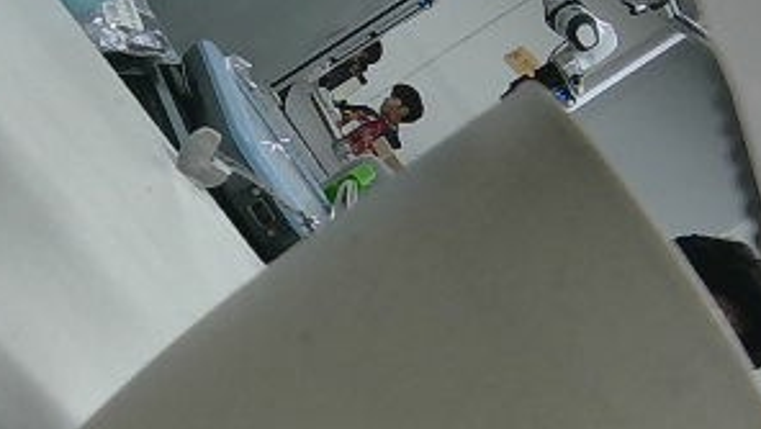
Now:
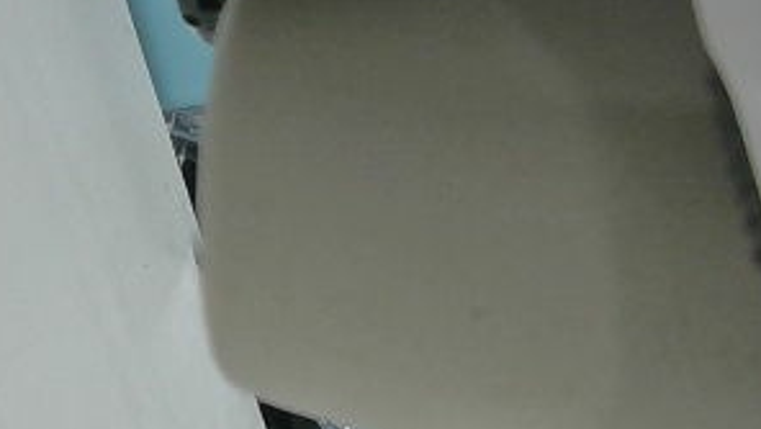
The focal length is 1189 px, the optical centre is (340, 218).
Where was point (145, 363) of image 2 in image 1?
[200, 293]
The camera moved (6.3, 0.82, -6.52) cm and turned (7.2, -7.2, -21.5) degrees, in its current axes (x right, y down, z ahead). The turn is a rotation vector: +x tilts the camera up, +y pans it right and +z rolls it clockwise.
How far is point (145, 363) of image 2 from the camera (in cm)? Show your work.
In image 1: (200, 293)
Lens distortion: small
Corrected for the turn = (200, 293) rotated by (-7.2, 7.2, 21.5) degrees = (300, 411)
Disparity in x = 300 - 145 = 155 px
Pixels from centre = 300 - 340 = -40 px
Depth = (focal length · move right - pixels from centre · move ahead) / disparity = (1189 · 6.3 - (-40) · (-6.52)) / 155 = (7490.7 - 260.8) / 155 = 7229.9 / 155 = 46.6 cm
